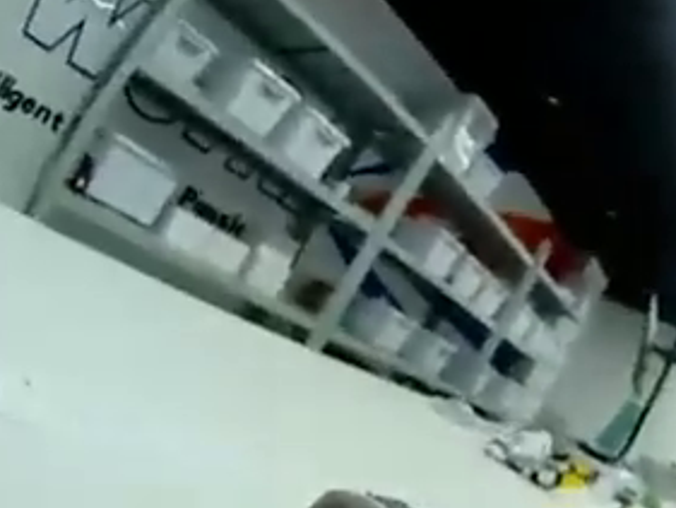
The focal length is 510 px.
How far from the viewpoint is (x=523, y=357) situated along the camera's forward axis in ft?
14.685

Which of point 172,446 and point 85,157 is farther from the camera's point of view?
point 85,157

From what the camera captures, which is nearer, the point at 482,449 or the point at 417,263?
the point at 482,449

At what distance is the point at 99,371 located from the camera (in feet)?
1.247

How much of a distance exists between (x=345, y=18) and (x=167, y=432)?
280.7 cm

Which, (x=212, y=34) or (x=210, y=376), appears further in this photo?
(x=212, y=34)

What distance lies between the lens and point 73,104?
2026 mm

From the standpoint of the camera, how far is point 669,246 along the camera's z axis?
13.658 feet

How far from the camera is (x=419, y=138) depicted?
2570mm

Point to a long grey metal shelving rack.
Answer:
(311, 210)

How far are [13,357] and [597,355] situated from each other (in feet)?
18.667

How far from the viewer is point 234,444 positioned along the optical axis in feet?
1.303

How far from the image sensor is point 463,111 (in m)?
2.743

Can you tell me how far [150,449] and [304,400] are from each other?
37.8cm

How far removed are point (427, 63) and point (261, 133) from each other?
1629mm

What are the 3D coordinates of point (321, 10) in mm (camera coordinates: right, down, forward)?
(-146, -1347, 2627)

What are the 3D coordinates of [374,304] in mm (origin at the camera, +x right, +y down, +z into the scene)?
(215, 301, 3051)

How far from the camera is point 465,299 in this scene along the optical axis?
3.303 m
